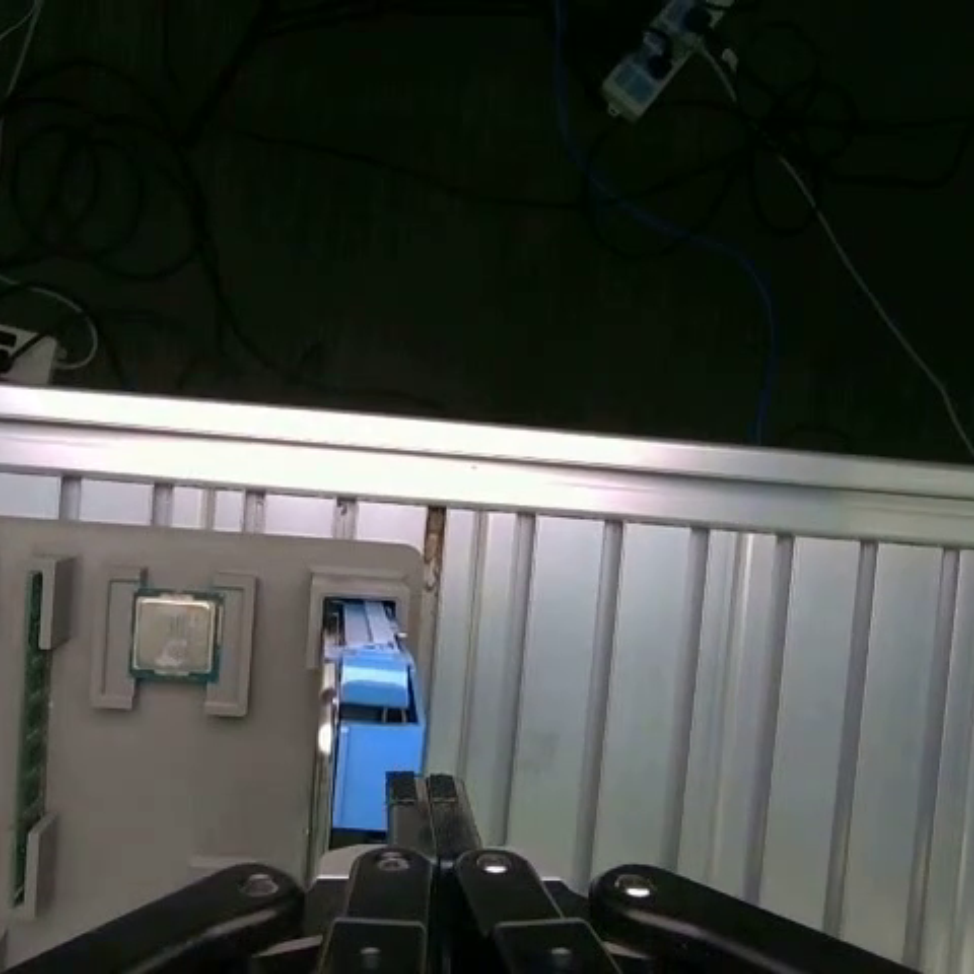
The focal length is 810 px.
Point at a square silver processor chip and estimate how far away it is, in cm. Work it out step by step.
Pixel: (175, 623)
Endpoints: (171, 679), (178, 594)
Span in the image = sqrt((178 - 171)^2 + (679 - 594)^2) = 85 px
Real span: about 3.6 cm
Distance from the camera = focal length * real span / span in the image = 810 * 3.6 / 85 = 34.3 cm
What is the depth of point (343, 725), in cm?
19.4
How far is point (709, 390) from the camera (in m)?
1.224
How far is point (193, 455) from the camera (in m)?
0.351
